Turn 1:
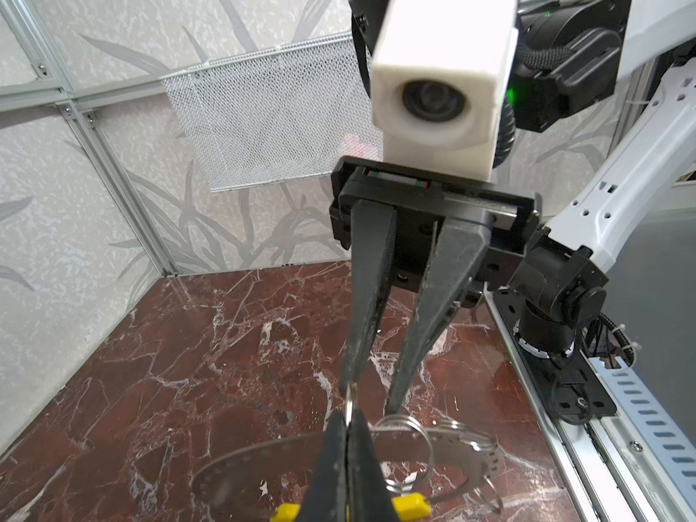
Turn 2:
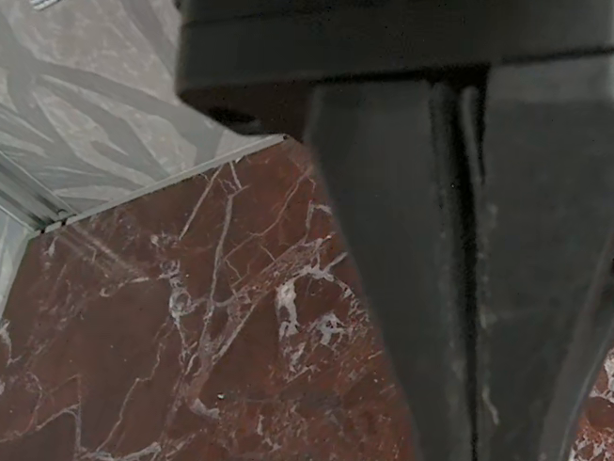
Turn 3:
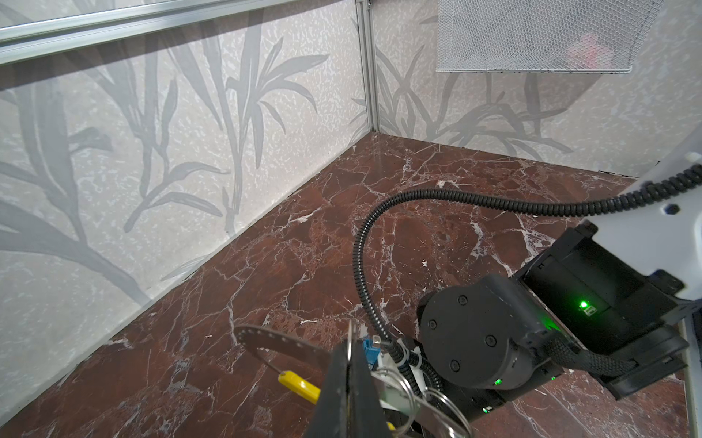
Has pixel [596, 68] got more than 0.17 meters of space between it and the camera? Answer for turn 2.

No

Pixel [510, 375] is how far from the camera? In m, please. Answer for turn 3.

About 0.143 meters from the camera.

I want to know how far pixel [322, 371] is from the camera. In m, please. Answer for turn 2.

About 0.457 meters from the camera.

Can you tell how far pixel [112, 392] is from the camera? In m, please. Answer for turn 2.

It's 0.563 meters away.

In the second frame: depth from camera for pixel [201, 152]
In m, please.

Roughly 0.771 meters.

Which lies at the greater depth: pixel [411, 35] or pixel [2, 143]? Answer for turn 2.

It's pixel [2, 143].

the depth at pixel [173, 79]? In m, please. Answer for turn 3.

Somewhere near 0.438 meters.

